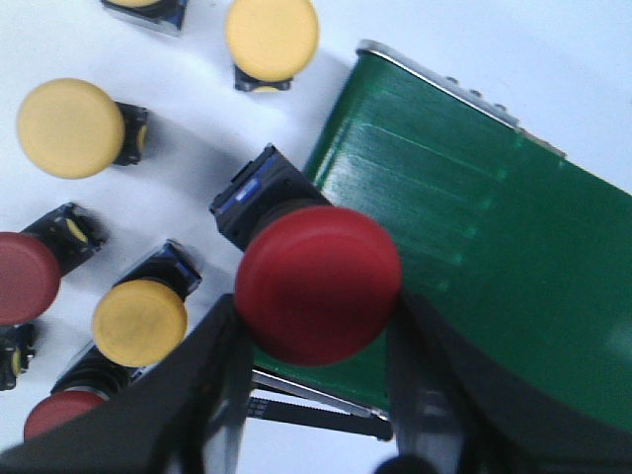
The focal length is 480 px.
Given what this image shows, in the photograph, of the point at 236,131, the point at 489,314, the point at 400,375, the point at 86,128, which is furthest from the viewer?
the point at 236,131

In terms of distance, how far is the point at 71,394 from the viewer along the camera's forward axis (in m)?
0.208

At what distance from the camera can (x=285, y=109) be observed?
0.893 feet

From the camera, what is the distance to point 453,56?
11.18 inches

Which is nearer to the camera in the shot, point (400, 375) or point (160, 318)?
point (400, 375)

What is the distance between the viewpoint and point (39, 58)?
247 mm

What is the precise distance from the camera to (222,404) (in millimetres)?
92

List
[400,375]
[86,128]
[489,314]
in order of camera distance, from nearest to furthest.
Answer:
1. [400,375]
2. [86,128]
3. [489,314]

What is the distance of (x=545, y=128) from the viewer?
0.304m

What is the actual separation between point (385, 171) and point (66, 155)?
0.131m

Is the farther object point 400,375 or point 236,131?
point 236,131

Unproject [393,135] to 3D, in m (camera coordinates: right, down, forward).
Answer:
(0.034, -0.035, 0.215)

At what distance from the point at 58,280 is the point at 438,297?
0.168m

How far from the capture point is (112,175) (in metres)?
0.263

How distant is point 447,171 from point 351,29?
4.08 inches

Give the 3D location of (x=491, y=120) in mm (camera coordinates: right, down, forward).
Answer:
(79, -43, 221)

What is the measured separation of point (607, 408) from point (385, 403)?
5.02 inches

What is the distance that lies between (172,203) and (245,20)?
0.388ft

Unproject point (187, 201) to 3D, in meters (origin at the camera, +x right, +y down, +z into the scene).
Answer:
(-0.073, -0.007, 0.272)

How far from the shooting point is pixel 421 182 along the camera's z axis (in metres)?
0.221

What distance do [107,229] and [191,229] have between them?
1.75 inches

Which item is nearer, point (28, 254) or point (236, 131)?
point (28, 254)

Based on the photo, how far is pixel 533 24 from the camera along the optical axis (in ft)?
0.953
